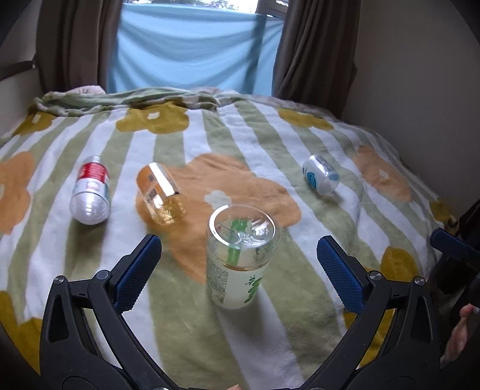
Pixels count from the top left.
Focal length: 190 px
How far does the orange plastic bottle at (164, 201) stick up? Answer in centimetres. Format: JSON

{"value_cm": 5.2}

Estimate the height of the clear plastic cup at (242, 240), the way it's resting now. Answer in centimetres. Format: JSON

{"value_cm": 9.6}

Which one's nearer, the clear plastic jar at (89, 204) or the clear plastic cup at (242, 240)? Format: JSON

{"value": "clear plastic cup"}

